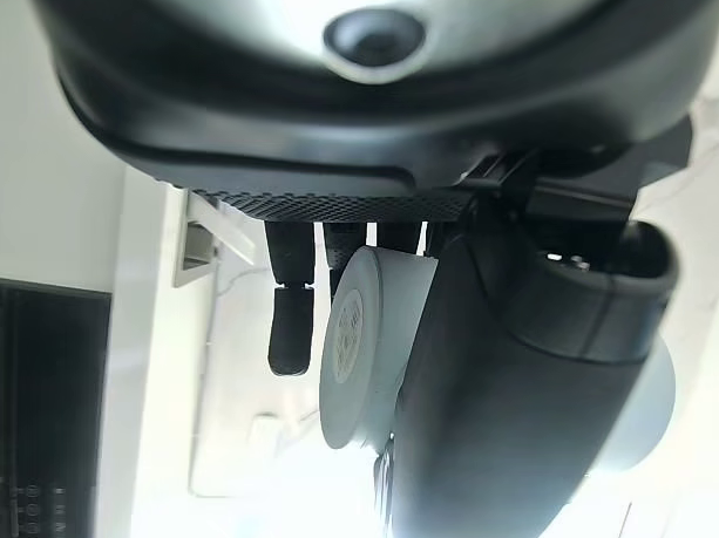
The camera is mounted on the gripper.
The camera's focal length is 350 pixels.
In terms of depth, which comes first from the camera: the spot at pixel x=119, y=184 or the spot at pixel x=533, y=31?
Between the spot at pixel x=533, y=31 and the spot at pixel x=119, y=184, the nearer to the camera turns out to be the spot at pixel x=533, y=31.
I'd like the distance from the camera to the spot at pixel x=594, y=382. I need it in millimeters.
The range from the camera to the spot at pixel x=594, y=382 is 59 millimeters.
So how far away from us is the spot at pixel x=495, y=205 in this picture? I need it in millimeters.
The camera's distance to the spot at pixel x=495, y=205 comes out to 66 millimeters.
